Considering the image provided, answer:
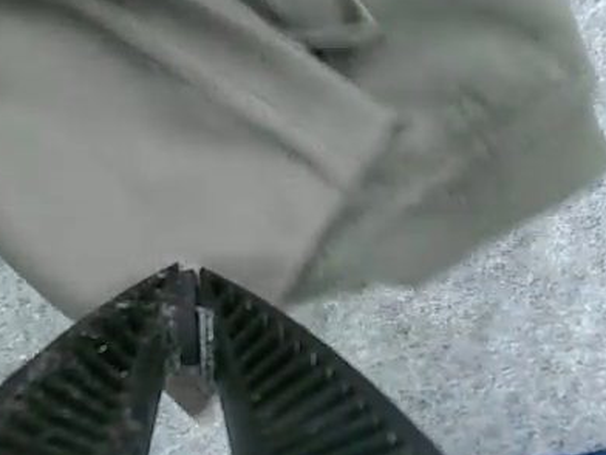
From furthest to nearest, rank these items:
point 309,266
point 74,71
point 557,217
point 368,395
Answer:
point 557,217
point 309,266
point 74,71
point 368,395

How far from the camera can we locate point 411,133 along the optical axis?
0.162m

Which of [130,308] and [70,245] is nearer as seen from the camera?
[130,308]

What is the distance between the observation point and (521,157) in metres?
0.170

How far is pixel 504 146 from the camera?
167 mm

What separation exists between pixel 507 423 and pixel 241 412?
138mm

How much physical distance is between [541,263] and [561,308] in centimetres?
1.7

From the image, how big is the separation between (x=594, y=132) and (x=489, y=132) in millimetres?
32

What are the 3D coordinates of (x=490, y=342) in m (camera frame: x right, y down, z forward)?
(0.052, 0.032, 0.205)

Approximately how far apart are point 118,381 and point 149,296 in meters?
0.025

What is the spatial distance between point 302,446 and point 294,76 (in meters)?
0.084

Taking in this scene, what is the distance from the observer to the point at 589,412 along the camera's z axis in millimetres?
224

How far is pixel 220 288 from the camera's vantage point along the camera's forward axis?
0.424 feet

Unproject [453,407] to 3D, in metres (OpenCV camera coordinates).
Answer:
(0.043, 0.052, 0.211)

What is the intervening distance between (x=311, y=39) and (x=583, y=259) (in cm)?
10.2

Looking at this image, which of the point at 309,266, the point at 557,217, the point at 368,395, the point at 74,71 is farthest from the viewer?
the point at 557,217

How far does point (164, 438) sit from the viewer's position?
0.190 metres

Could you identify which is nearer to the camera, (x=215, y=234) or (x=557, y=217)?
(x=215, y=234)

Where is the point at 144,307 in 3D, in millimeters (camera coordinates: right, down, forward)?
(-27, 14, 118)

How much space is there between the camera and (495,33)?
0.158 meters

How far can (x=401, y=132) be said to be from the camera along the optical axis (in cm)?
16.1

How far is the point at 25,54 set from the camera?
0.450 ft

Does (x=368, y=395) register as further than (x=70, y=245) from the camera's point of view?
No
